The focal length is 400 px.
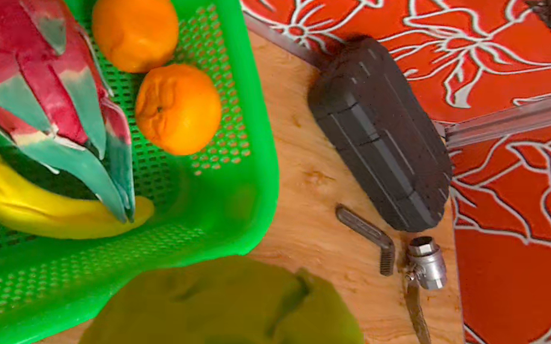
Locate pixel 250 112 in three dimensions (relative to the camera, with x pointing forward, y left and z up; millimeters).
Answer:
(345, 23, 48)

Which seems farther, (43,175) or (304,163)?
(304,163)

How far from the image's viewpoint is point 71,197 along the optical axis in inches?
11.68

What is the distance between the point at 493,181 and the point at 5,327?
32.81 inches

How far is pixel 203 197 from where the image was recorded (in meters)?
0.373

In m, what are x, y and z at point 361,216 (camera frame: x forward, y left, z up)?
(0.589, -0.114, -0.056)

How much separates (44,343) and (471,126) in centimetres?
80.8

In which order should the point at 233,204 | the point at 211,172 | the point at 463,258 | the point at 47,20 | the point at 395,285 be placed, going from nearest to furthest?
the point at 47,20 < the point at 233,204 < the point at 211,172 < the point at 395,285 < the point at 463,258

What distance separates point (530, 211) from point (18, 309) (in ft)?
2.647

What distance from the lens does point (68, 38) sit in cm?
24.3

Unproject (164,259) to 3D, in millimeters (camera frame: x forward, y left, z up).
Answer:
(271, 77, -56)

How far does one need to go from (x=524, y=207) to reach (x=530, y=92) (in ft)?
0.604

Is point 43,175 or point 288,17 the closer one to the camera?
point 43,175

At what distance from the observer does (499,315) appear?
77.7 cm

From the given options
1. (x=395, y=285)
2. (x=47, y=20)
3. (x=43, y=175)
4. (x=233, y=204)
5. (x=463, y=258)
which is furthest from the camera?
(x=463, y=258)

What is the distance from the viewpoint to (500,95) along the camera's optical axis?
753 millimetres

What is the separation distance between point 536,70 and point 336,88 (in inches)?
14.20

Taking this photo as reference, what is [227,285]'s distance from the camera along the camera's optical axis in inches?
3.39

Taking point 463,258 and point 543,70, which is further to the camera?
point 463,258

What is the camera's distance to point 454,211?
2.839 ft

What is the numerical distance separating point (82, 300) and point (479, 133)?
810 millimetres

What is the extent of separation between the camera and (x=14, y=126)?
23.6cm

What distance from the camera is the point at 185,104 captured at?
1.057ft
